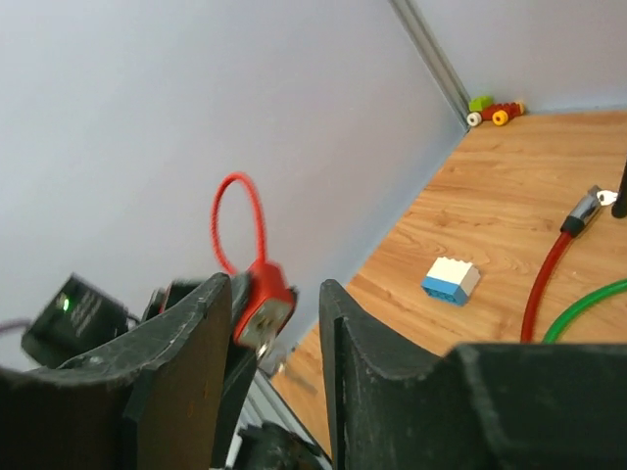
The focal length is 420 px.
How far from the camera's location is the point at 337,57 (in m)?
0.800

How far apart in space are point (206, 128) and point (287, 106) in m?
0.159

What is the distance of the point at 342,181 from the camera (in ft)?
2.823

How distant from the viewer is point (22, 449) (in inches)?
1.45

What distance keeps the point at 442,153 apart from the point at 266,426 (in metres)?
0.703

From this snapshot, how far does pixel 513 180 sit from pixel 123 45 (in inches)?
26.56

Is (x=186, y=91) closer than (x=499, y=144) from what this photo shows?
Yes

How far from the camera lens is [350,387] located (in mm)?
66

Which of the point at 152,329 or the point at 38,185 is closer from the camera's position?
the point at 152,329

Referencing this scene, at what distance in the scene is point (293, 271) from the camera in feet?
2.781

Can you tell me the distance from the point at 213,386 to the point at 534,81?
86.5cm

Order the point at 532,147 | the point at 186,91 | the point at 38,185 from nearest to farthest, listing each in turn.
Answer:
the point at 38,185, the point at 186,91, the point at 532,147

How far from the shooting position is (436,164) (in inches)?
37.98

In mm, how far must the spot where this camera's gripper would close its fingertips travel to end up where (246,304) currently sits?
60

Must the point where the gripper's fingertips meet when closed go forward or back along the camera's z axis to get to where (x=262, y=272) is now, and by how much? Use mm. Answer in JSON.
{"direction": "forward", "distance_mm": 59}

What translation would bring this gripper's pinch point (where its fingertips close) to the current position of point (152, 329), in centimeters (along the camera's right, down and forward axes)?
(-2.2, 0.4, -5.7)

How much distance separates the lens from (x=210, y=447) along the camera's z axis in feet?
0.347

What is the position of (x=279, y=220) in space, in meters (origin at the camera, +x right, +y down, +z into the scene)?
(-0.066, -0.027, 0.811)

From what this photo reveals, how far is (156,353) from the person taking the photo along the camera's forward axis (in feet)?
0.253

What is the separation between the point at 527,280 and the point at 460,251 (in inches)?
5.08

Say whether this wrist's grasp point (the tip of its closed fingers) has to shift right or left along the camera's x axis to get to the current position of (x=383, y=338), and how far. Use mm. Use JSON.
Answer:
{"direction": "right", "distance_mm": 29}

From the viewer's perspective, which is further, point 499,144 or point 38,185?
point 499,144

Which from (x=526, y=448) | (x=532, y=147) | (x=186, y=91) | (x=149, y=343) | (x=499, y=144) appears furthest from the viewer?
(x=499, y=144)

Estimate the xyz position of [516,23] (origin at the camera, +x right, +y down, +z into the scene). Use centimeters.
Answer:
(33.9, -35.5, 71.5)

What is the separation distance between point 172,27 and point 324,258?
50.3 cm

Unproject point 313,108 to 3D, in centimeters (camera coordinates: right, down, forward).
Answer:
(-0.2, -24.1, 79.7)

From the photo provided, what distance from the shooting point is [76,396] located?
4.4 cm
